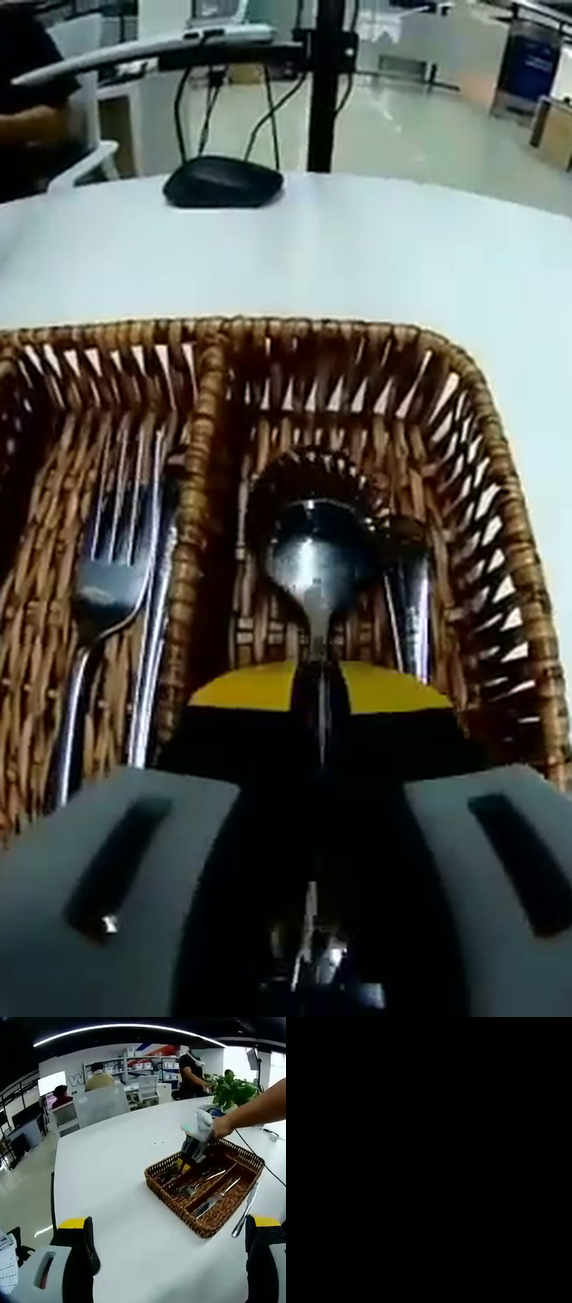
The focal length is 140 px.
How far does the knife at x=245, y=1211 lie from the point of view of this shot? Tell me briefly.
Somewhere near 26.7 centimetres.
Estimate the camera's range to the green plant at x=234, y=1091. Answer in a sentence.
The depth is 58.9 centimetres.
Can you tell me which is farther away, the white table at x=119, y=1162 or point x=185, y=1256? Tell me briefly.
the white table at x=119, y=1162
Which one's nearer, point x=176, y=1129 or point x=199, y=1080? Answer in a sentence.
That would be point x=176, y=1129.
What's the length of the vector from the knife at x=245, y=1211 to the white table at x=119, y=1162? Tell me briefly.
Around 45.8 centimetres.
